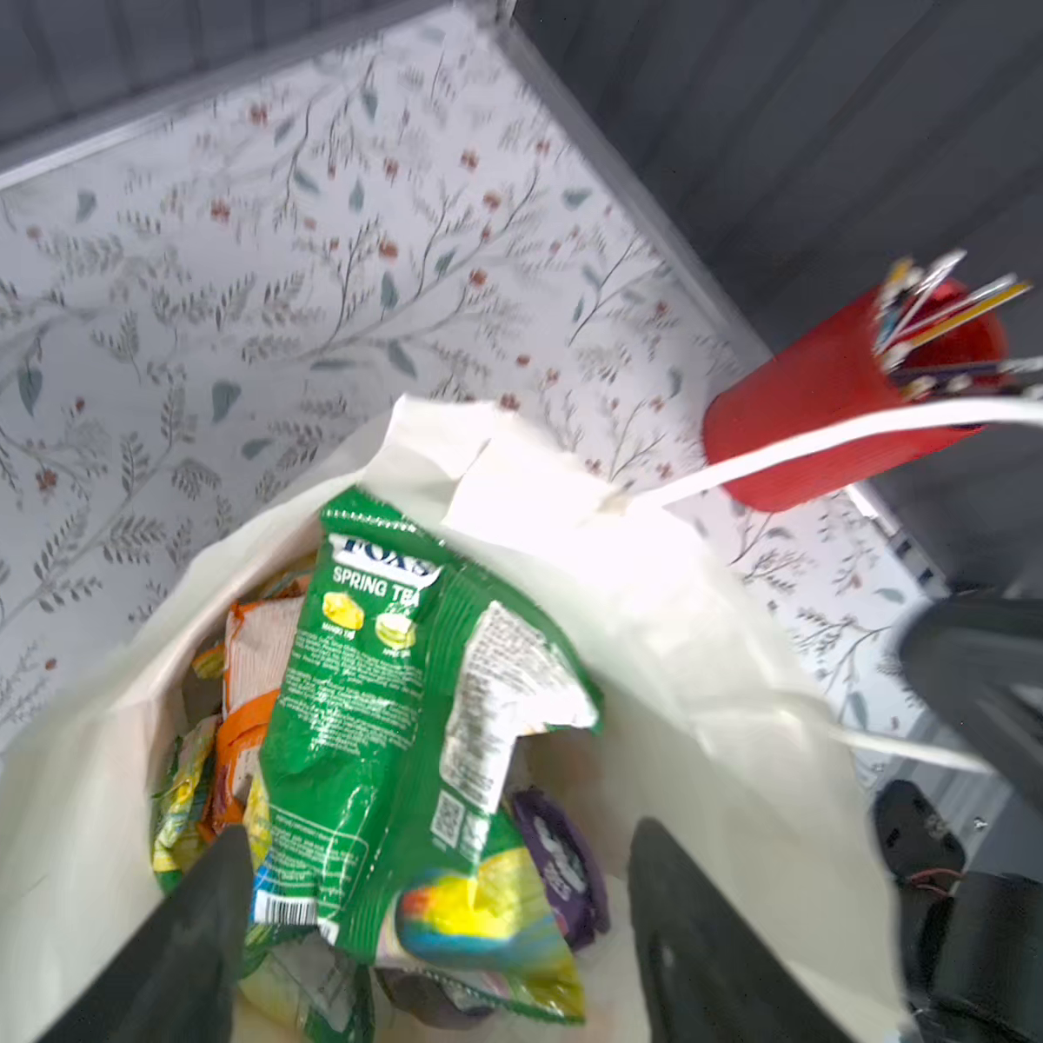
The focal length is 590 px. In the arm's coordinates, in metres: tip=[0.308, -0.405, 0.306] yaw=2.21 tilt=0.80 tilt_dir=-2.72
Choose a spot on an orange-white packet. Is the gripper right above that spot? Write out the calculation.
Orange-white packet: pixel (255, 650)
Going straight down, the gripper lands at: (362, 787)
Gap right in the picture ≈ -0.041 m
Gap up in the picture ≈ 0.047 m
Picture right, in the arm's axes = (cos(yaw), sin(yaw)) = (cos(2.21), sin(2.21)) = (-0.597, 0.803)
Picture up, in the arm's axes = (-sin(yaw), cos(yaw)) = (-0.803, -0.597)
Move = gap right * picture right + gap up * picture up = -0.041 * (-0.597, 0.803) + 0.047 * (-0.803, -0.597) = (-0.013, -0.061) m
Goal = tip + move = (0.308, -0.405) + (-0.013, -0.061) = (0.295, -0.466) m
Distance to move = sqrt((-0.013)^2 + (-0.061)^2) = 0.062 m
Lined up (within 0.02 m)? 0.062 >= 0.02, so no
